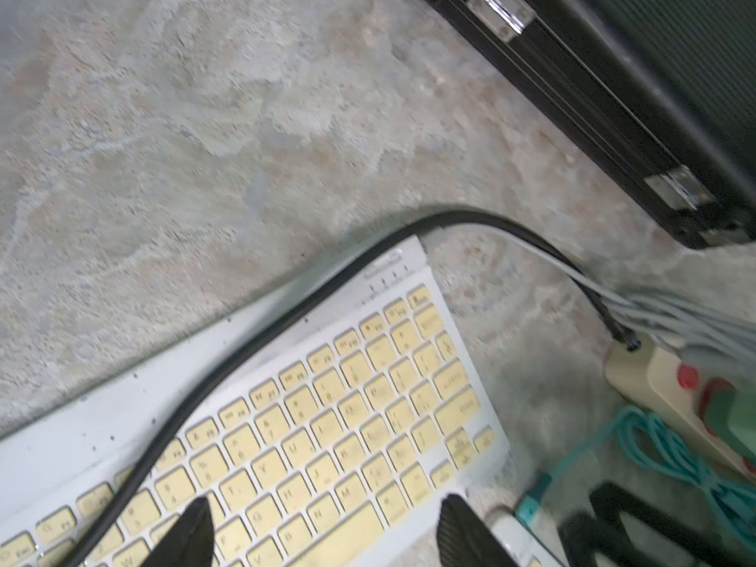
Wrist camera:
### Estimate the sideways and vertical offset of the black box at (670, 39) from the gripper's line of sight.
A) 196 mm to the left; 105 mm down
B) 196 mm to the right; 105 mm up
C) 196 mm to the left; 105 mm up
D) 196 mm to the right; 105 mm down
B)

### Compute the lateral displacement of the keyboard at (324, 451) from the center of the fingertips. Use millimetres.
1 mm to the left

### How far does the arm still need to advance before the fingertips are even with the keyboard at (324, 451)?
A) 136 mm
B) 90 mm
C) 207 mm
D) 59 mm
B)

